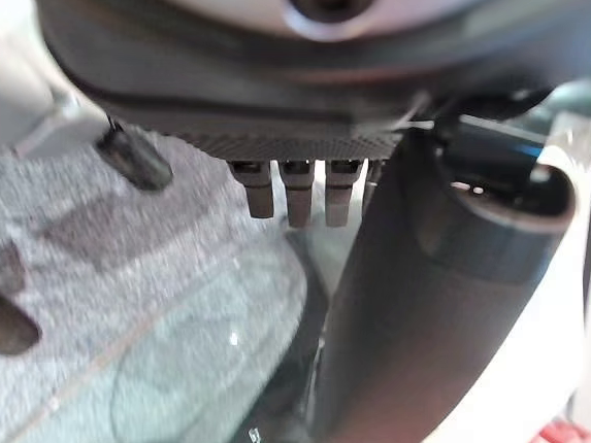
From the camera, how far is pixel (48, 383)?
22.7 inches

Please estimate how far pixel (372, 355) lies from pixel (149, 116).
3.0 inches

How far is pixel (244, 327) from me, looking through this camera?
26.8 inches

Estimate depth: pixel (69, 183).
21.8 inches

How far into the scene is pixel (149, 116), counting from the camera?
2.7 inches

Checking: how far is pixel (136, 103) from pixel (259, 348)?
27.8 inches

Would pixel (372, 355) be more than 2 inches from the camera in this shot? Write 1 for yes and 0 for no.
1

